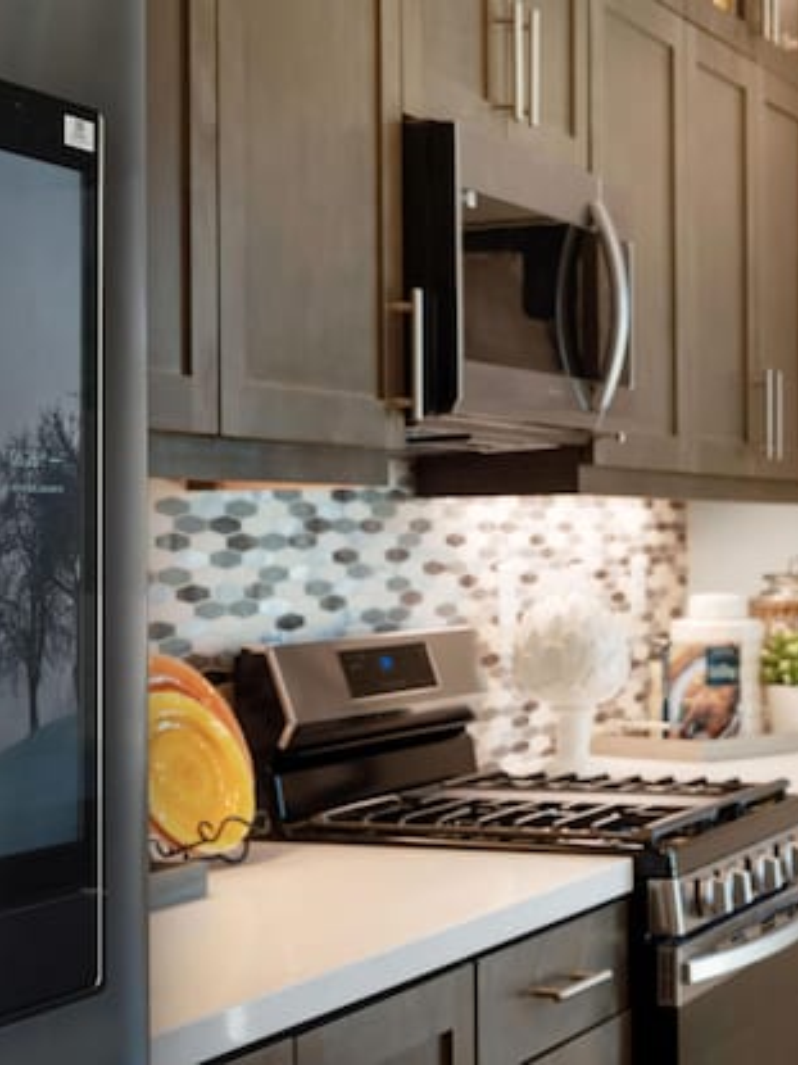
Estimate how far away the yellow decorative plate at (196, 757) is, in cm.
226.2
